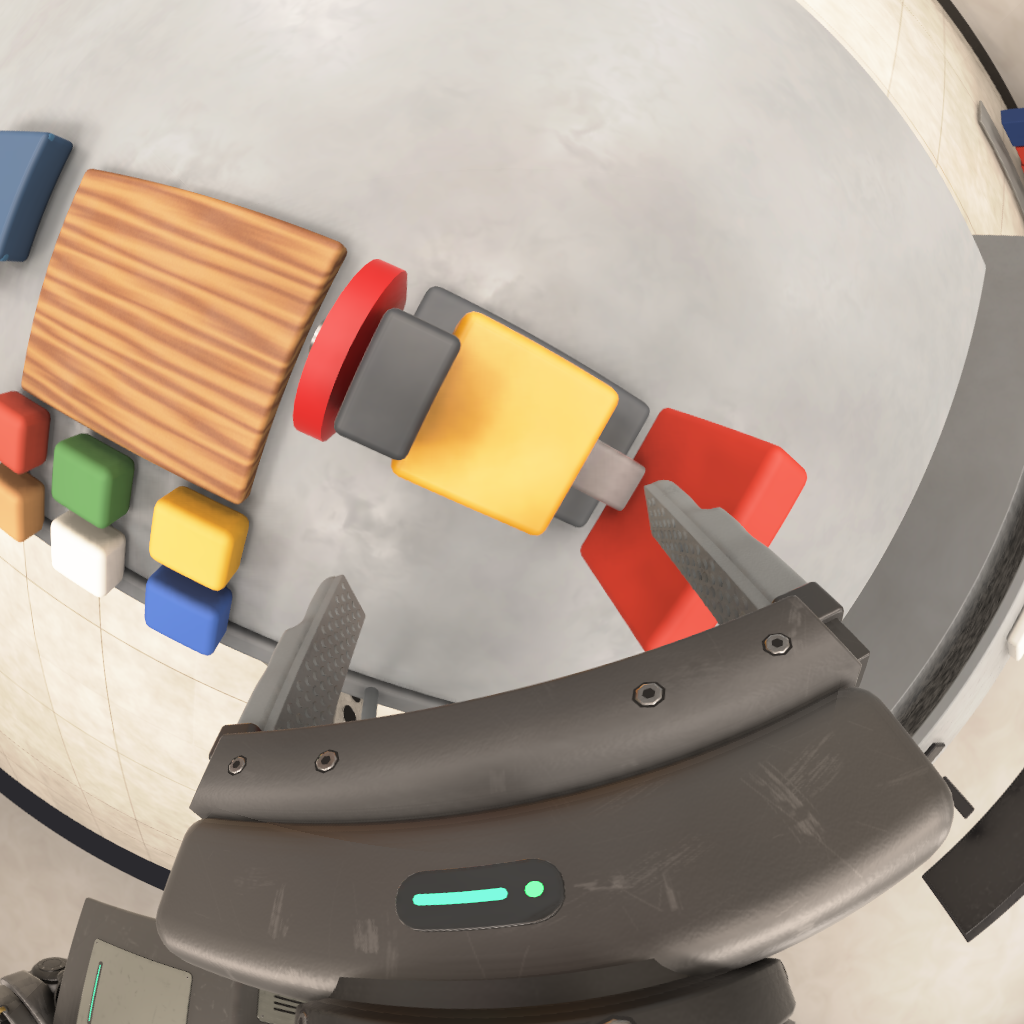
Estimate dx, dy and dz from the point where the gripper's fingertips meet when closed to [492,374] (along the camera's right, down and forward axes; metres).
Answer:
(-0.003, -0.072, 0.024)

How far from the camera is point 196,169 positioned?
0.212 meters

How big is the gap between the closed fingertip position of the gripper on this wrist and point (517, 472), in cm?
5.3

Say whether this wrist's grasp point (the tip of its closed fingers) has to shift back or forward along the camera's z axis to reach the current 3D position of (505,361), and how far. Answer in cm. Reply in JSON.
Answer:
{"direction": "forward", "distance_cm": 2.3}

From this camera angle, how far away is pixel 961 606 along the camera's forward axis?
0.925 metres

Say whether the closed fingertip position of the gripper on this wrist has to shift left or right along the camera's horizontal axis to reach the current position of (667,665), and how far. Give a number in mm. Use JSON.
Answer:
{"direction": "right", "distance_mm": 28}

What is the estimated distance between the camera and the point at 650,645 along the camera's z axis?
18.2cm

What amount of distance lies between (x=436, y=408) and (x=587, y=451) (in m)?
0.070

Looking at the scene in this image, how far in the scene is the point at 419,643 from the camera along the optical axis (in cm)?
40.2

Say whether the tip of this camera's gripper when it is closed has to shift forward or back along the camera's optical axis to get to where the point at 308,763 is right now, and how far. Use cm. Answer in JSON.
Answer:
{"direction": "back", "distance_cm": 9.5}

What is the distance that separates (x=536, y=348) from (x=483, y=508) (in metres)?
0.074

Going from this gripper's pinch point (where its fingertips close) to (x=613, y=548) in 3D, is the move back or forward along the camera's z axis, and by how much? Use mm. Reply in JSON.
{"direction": "forward", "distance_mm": 89}

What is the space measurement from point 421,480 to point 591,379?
0.285ft

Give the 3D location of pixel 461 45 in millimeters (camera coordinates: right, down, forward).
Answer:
(-42, -384, 210)

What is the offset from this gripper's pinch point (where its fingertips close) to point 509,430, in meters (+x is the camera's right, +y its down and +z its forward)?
(0.004, -0.050, 0.034)

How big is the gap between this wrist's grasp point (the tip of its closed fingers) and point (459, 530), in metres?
0.218

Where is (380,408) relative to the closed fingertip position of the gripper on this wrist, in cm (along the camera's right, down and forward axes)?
(-4.0, -5.1, -0.7)

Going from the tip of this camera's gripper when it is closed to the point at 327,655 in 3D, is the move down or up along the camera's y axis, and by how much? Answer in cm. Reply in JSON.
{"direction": "down", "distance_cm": 2.9}

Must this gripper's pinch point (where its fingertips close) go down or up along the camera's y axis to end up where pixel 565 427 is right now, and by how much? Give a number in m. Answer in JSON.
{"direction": "up", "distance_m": 0.052}

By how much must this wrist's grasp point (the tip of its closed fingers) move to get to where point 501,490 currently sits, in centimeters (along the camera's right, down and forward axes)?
(0.1, -2.5, 4.3)
